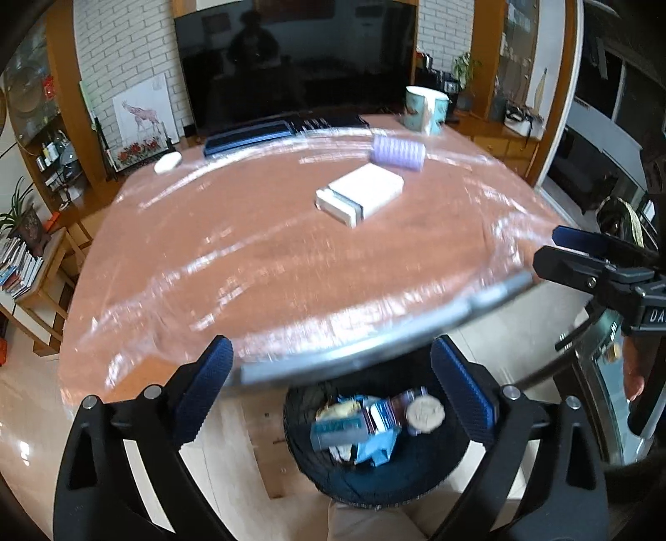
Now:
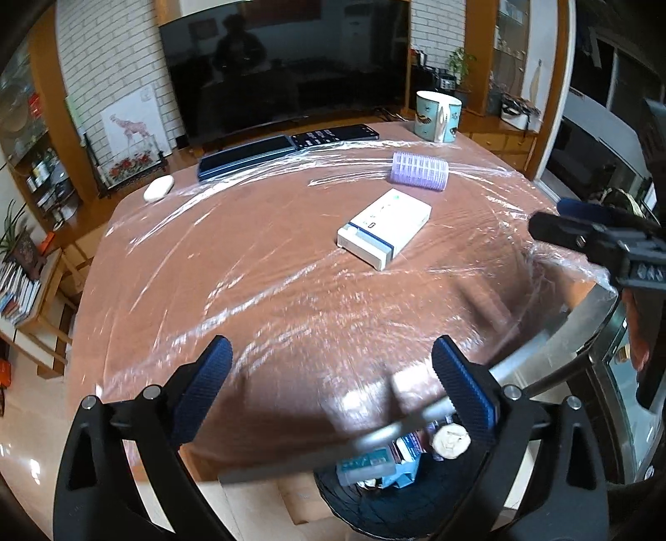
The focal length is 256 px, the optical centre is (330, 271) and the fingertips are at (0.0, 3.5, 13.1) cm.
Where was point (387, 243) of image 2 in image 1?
[358, 204]
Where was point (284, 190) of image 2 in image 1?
[278, 166]
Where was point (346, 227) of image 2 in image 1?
[323, 189]
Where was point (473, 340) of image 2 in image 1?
[432, 286]
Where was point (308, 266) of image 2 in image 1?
[289, 221]
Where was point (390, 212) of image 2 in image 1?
[363, 180]
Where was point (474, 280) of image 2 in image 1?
[438, 240]
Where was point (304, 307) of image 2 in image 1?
[281, 251]
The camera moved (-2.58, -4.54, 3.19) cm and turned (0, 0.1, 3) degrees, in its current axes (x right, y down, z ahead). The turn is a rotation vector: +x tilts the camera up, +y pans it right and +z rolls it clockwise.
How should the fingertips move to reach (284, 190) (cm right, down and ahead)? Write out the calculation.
In image 1: (278, 166)
Lens distortion: too large to triangulate
Depth by eye ≈ 30.5 cm
Right of the camera ≈ -5.7 cm
Down from the camera ≈ -10.2 cm
Offset = (right, down, depth) - fingertips = (-5.7, -10.2, 30.5) - (0.0, 3.5, 13.1) = (-5.7, -13.7, 17.4) cm
If I closed now, would that point be between the fingertips? no
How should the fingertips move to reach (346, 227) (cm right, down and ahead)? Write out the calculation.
In image 1: (323, 189)
Lens distortion: too large to triangulate
Depth by eye ≈ 23.1 cm
Right of the camera = (x - centre x) × depth / focal length = (346 - 330) × 23.1 / 256 = 1.4 cm
Down from the camera = (y - centre y) × depth / focal length = (227 - 271) × 23.1 / 256 = -4.0 cm
Offset = (right, down, depth) - fingertips = (1.4, -4.0, 23.1) - (0.0, 3.5, 13.1) = (1.4, -7.5, 10.0) cm
If I closed now, would that point be between the fingertips? no
